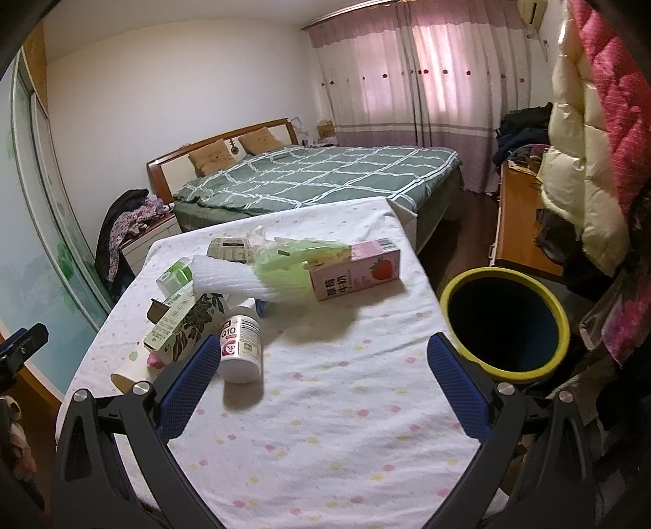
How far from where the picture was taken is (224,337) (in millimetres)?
244

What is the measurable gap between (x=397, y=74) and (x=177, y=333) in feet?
10.997

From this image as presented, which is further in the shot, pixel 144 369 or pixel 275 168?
pixel 275 168

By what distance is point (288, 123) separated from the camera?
2922 mm

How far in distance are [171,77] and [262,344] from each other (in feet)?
9.589

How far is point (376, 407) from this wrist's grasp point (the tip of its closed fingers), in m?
0.127

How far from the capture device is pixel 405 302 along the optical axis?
0.305m

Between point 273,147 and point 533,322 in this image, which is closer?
point 533,322

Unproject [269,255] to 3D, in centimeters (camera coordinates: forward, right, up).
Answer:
(31.9, -6.9, 1.4)

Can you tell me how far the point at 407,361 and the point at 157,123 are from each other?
278.2 centimetres

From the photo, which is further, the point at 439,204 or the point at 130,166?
the point at 130,166

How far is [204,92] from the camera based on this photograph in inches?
79.96

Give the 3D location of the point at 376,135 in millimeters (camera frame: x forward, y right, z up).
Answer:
(2929, 711, 1722)

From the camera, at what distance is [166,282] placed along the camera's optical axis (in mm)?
362

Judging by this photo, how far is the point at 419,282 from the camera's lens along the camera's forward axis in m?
0.330

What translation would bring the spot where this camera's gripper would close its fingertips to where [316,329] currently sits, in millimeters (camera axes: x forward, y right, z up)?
(164, -9, -40)

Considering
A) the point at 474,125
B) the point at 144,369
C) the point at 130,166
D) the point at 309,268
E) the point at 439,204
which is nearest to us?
the point at 144,369

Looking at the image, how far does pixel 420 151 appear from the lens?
6.162 ft

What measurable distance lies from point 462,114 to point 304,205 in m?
2.380

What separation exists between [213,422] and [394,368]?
0.195 metres

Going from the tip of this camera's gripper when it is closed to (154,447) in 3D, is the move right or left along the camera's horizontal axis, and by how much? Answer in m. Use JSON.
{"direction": "left", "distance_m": 0.045}

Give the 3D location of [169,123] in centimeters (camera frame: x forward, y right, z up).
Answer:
(188.0, -156.7, 144.3)

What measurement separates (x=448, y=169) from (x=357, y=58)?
2276 mm

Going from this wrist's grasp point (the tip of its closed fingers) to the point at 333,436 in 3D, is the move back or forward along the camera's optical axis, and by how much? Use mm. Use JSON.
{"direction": "forward", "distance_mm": 53}

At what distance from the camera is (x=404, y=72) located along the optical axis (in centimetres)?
221.0

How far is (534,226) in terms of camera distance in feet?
2.269

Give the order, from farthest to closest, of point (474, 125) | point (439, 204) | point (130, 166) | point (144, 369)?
point (474, 125), point (130, 166), point (439, 204), point (144, 369)
